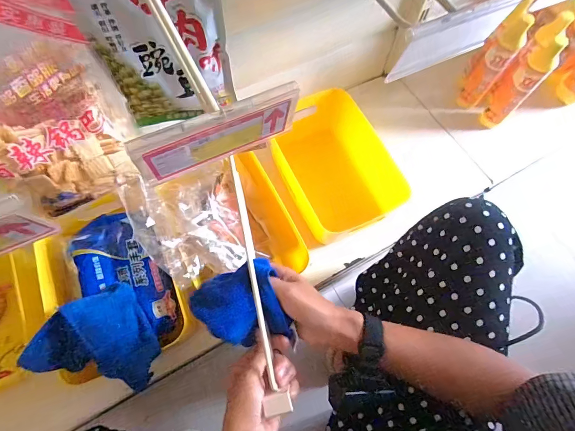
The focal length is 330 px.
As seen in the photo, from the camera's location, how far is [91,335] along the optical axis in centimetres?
49.7

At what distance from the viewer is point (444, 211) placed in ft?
1.409

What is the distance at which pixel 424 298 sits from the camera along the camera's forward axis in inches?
16.06

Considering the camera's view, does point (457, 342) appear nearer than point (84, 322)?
Yes

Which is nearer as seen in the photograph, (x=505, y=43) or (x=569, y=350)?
(x=505, y=43)

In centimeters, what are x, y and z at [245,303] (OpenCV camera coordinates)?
(-4.4, 9.5, 35.6)

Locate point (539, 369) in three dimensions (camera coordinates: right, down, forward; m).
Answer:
(0.837, 0.512, 1.076)

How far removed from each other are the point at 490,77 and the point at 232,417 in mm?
881

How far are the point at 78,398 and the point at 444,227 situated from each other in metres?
0.672

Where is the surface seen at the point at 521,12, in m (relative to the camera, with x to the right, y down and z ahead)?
(0.484, -0.419, 0.671)

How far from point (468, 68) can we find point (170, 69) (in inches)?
29.76

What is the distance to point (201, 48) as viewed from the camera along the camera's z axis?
0.387 metres

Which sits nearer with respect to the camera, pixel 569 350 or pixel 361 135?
pixel 361 135

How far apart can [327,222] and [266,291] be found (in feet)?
1.697

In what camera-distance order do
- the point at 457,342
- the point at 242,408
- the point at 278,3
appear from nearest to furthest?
1. the point at 242,408
2. the point at 457,342
3. the point at 278,3

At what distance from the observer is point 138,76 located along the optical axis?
402 millimetres

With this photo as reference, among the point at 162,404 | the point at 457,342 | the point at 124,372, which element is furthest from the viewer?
the point at 162,404

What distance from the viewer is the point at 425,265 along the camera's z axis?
16.48 inches

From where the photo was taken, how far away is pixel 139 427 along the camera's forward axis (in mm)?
633

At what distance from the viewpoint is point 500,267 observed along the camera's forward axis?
380mm

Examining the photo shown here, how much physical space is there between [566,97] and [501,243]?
0.810m

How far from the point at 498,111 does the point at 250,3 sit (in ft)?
2.551

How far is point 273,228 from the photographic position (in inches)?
26.75
